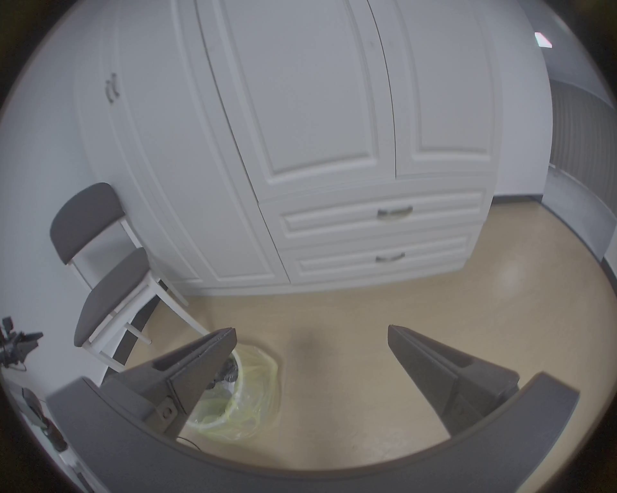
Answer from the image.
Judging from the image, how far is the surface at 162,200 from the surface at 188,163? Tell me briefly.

The surface at 162,200 and the surface at 188,163 sit about 20.3 cm from each other.

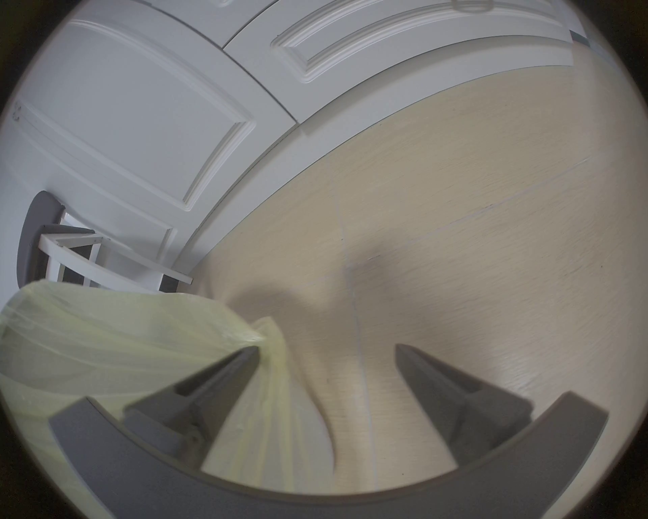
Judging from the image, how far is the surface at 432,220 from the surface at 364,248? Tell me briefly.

The surface at 432,220 and the surface at 364,248 sit about 7.6 cm from each other.

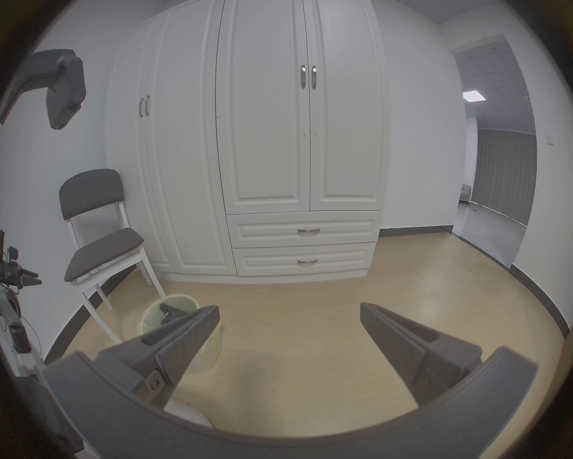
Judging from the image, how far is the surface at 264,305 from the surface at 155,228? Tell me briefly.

The surface at 264,305 and the surface at 155,228 sit about 75.6 cm from each other.

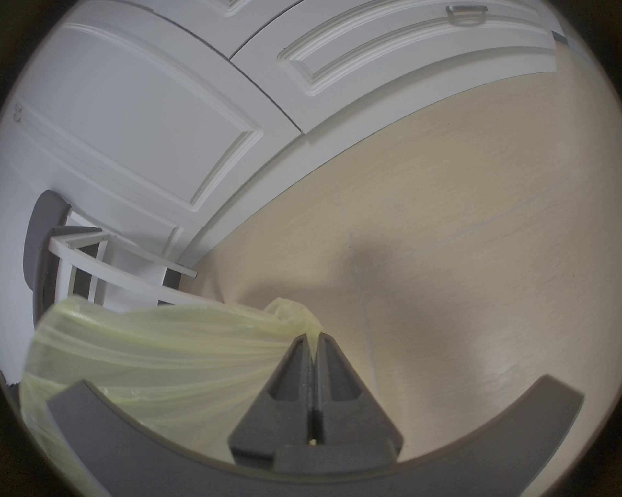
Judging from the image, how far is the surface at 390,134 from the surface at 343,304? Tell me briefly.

The surface at 390,134 and the surface at 343,304 sit about 30.7 cm from each other.

